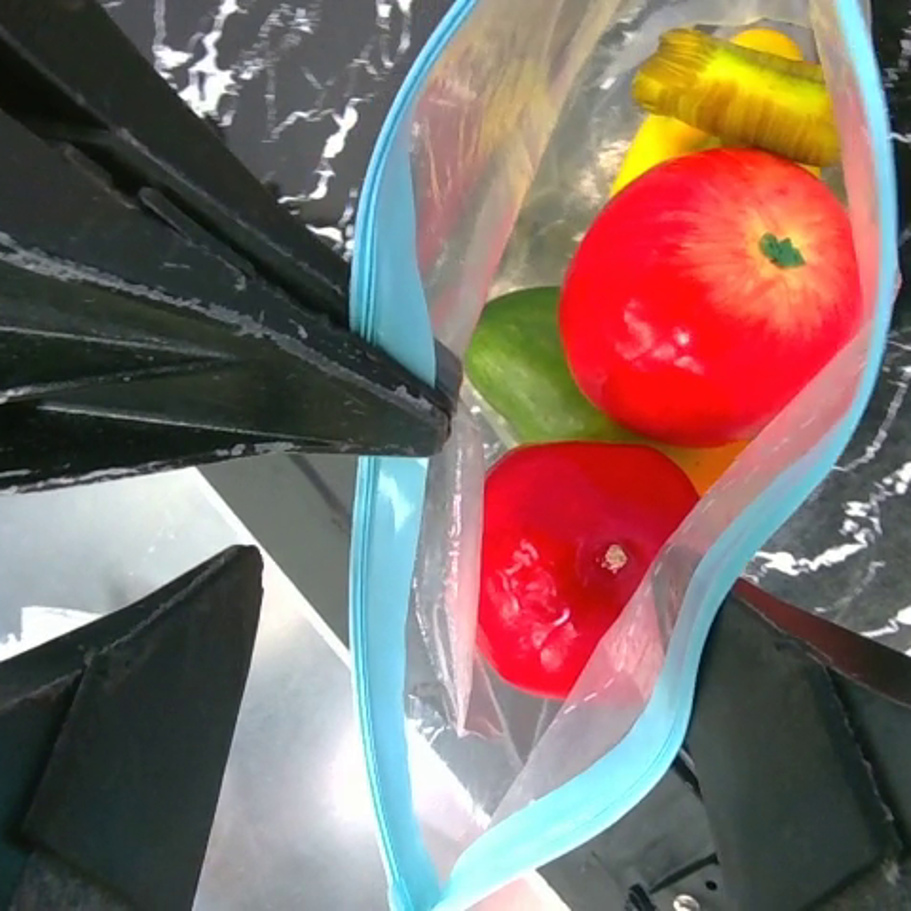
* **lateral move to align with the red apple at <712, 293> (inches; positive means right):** 2.3
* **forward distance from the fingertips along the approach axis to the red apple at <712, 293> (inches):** 2.3
